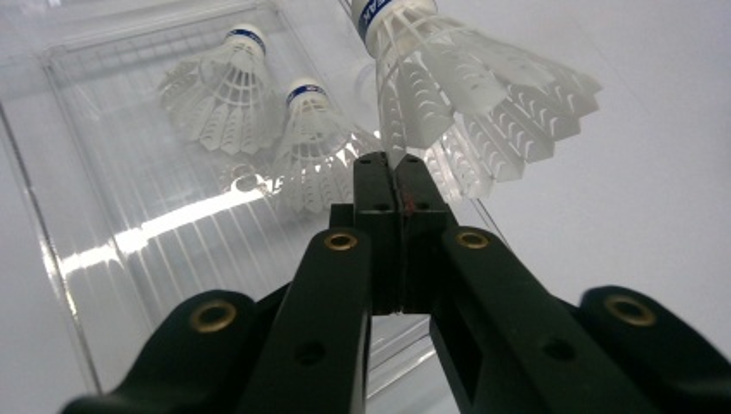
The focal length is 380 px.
Need depth of the surface at x=661, y=249 from the camera. Use meters. Leave out the unit.
Answer:
0.271
If I drew a straight line from the surface at x=335, y=138 to the tray @ x=149, y=149, how long would it be (meters)? Leave out the unit.
Answer:
0.110
Looking at this photo, what's the depth of the surface at x=85, y=88 (meters)? Leave out the unit.
Answer:
0.224
Is the surface at x=604, y=257 at a shallower depth than the tray @ x=149, y=149? True or false?
Answer:
false
Compute the depth of the surface at x=426, y=333 in camera coordinates. Use meters. Leave out the unit.
Answer:
0.216
0.56 m: is the surface at x=509, y=192 farther than that from the camera? True or false?
Answer:
false
